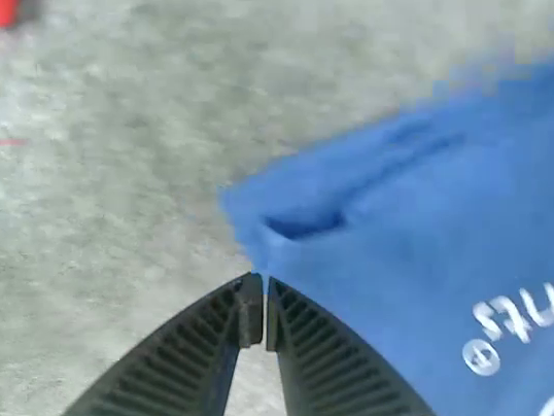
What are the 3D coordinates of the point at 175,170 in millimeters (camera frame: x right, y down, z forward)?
(-39, -14, 179)

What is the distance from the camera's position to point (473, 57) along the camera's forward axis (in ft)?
0.528

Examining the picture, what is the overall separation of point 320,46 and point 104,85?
77mm

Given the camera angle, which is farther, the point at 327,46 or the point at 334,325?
the point at 327,46

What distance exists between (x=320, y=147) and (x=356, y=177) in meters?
0.019

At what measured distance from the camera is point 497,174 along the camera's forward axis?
165 mm

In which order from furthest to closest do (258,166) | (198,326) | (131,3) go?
1. (258,166)
2. (131,3)
3. (198,326)

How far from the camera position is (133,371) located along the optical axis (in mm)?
92

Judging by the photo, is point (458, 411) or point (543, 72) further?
point (458, 411)

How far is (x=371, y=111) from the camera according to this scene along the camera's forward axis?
6.63 inches

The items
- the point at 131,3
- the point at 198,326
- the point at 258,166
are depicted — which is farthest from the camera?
the point at 258,166

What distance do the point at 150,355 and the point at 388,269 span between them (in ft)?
0.321

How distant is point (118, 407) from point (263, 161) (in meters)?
0.110

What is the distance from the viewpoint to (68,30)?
0.526 feet

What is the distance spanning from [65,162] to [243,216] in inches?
2.78

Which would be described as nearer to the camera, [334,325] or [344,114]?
[334,325]

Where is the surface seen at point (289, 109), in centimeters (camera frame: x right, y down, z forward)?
(0.5, -3.6, 16.9)

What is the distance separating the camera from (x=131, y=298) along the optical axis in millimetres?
201

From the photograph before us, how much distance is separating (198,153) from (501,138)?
0.110 meters

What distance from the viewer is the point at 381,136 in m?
0.168

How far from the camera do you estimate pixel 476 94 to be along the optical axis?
0.542 feet

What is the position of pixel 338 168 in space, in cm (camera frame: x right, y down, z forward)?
(2.2, -1.4, 16.6)

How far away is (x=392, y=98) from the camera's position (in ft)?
0.546
